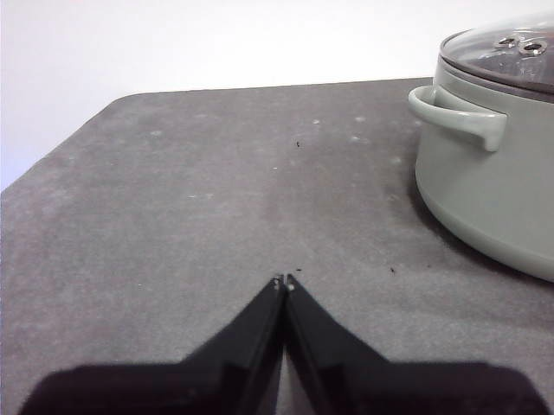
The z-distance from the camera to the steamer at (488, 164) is 0.26 metres.
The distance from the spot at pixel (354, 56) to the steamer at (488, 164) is 0.55 metres.
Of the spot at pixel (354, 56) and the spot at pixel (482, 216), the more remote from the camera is the spot at pixel (354, 56).
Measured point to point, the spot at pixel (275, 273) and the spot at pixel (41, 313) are 0.18 metres apart.
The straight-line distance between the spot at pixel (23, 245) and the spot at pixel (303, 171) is 0.29 metres.
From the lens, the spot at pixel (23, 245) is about 0.36 metres away.
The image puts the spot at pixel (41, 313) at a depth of 0.29 metres.
